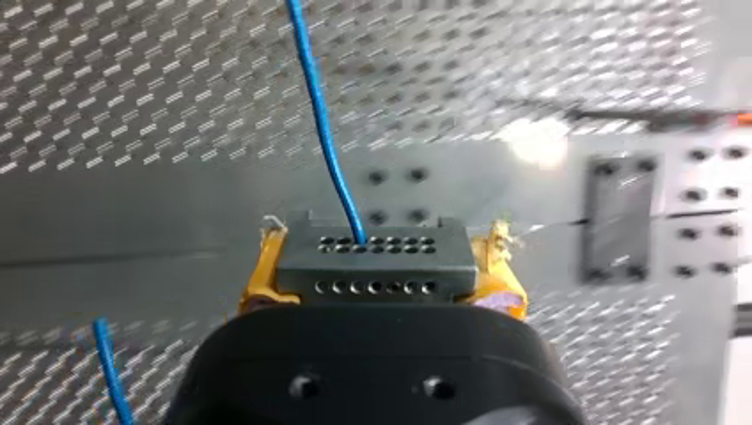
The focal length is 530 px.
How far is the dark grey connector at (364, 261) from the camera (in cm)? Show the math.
Actual size ≈ 4.3 cm
Edges: (279, 258), (476, 266)
Apparent size = √((476 - 279)² + (266 - 258)²) = 197 px
Depth = focal length · actual size / apparent size = 530 · 4.3 / 197 = 11.6 cm
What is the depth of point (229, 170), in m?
0.38
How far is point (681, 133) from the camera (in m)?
0.40
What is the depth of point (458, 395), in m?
0.07
